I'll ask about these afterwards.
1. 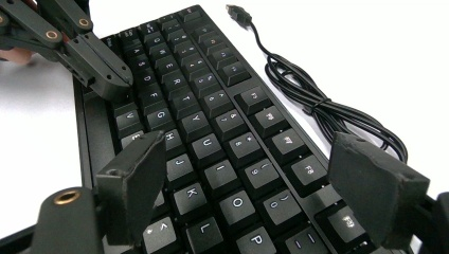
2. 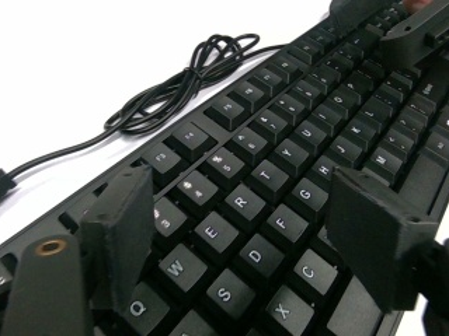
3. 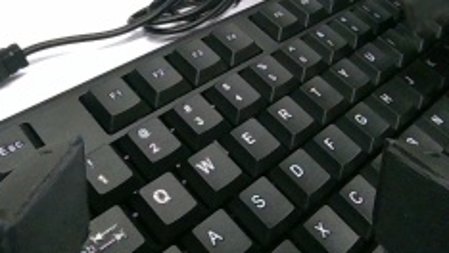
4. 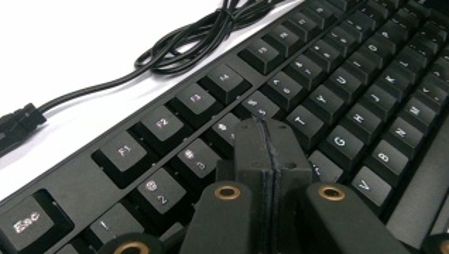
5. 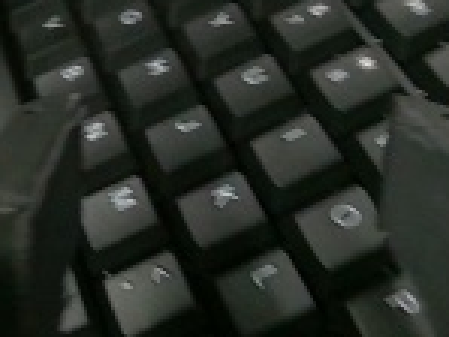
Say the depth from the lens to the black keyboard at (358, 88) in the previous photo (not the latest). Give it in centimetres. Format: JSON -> {"result_cm": 16}
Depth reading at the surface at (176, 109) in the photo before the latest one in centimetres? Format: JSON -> {"result_cm": 14}
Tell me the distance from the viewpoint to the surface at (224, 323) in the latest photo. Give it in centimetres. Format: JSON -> {"result_cm": 12}
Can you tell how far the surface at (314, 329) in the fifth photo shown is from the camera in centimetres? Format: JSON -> {"result_cm": 12}
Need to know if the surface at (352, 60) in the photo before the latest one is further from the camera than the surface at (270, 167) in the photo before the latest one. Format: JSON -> {"result": true}
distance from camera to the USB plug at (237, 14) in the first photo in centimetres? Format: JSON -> {"result_cm": 23}
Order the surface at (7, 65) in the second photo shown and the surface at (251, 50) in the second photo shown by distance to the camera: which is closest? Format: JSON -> {"result": "surface at (7, 65) in the second photo shown"}
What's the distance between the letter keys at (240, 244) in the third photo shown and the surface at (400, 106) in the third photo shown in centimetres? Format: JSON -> {"result_cm": 9}
